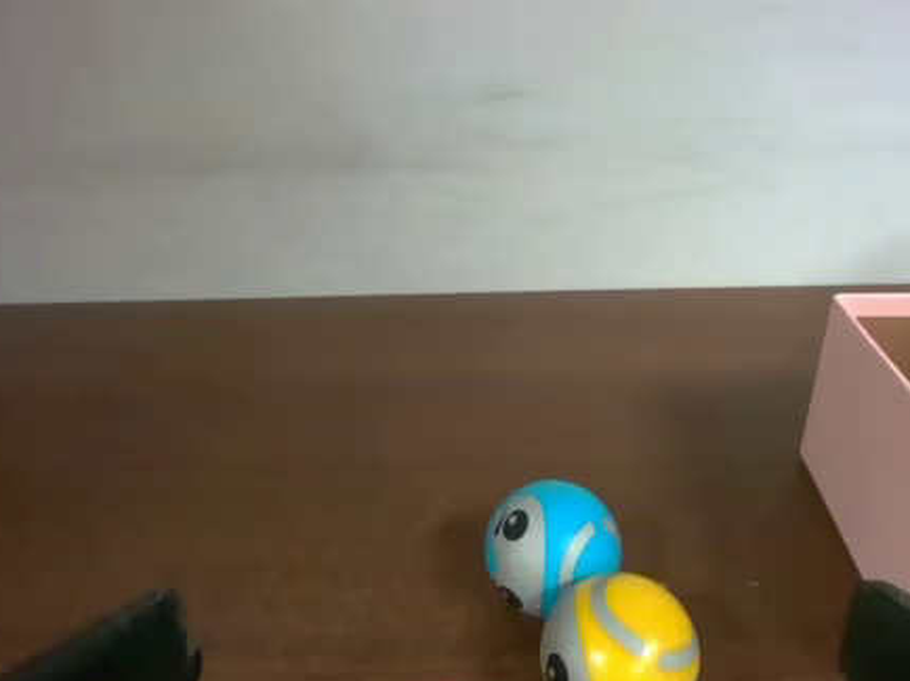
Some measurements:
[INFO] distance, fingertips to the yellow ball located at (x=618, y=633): 15.1 centimeters.
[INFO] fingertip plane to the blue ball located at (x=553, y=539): 14.9 centimeters.
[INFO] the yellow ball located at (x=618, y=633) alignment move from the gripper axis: 3.2 centimeters to the right and 10.8 centimeters down.
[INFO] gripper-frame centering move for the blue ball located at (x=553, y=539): 1.2 centimeters to the right and 10.7 centimeters down.
